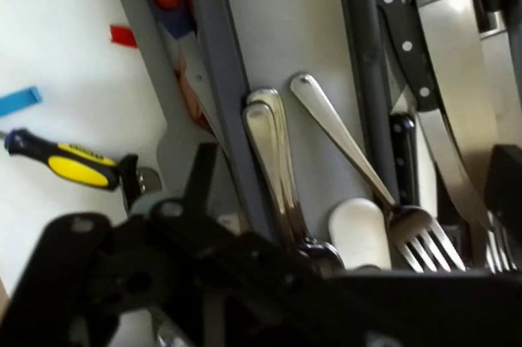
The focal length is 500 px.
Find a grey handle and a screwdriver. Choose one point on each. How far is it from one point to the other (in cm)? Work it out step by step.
Grey handle: pixel (306, 88), depth ≈ 38.5 cm
Screwdriver: pixel (77, 165), depth ≈ 39.9 cm
Offset across the image ≈ 19.2 cm
Depth offset = 39.9 − 38.5 = 1.4 cm
Total distance = √(offset across the image² + depth offset²) = √(19.2² + 1.4²) = 19.3 cm
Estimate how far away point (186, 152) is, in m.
0.409
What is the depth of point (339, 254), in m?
0.436
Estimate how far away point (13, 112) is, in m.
0.411
